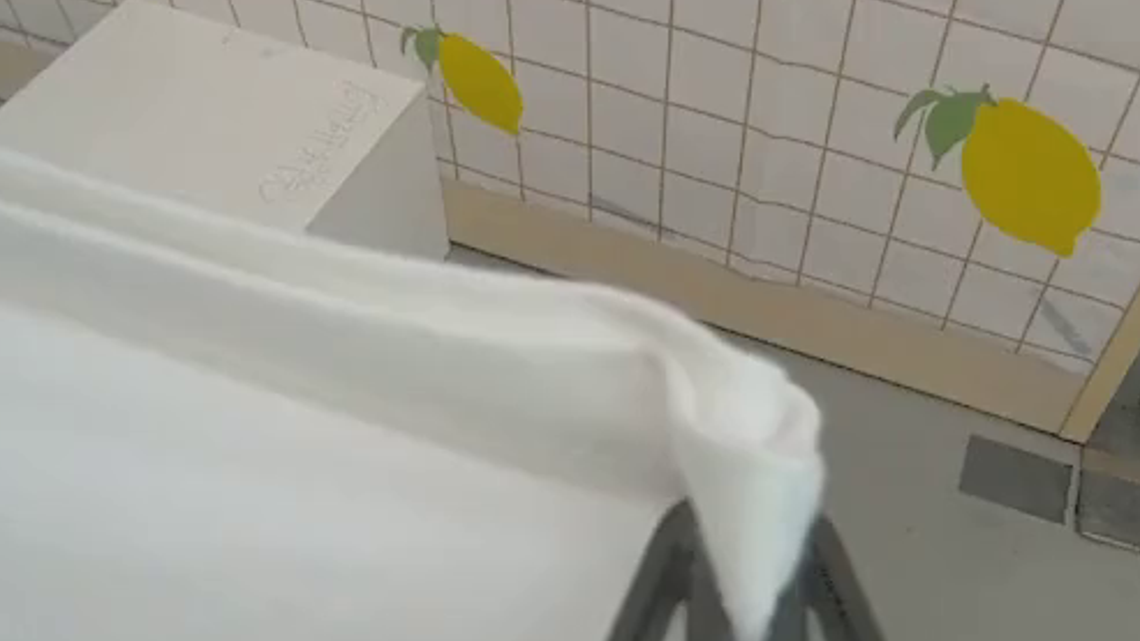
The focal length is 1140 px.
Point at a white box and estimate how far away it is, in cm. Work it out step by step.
Location: (183, 109)
Opposite edges: (47, 67), (437, 184)
Size in the image = √((437 − 47)² + (184 − 67)²) = 407 px
Real size ≈ 25.2 cm
Distance = focal length × real size / size in the image = 1140 × 25.2 / 407 = 70.6 cm
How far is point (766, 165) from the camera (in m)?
0.69
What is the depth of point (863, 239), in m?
0.70
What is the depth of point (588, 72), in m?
0.68
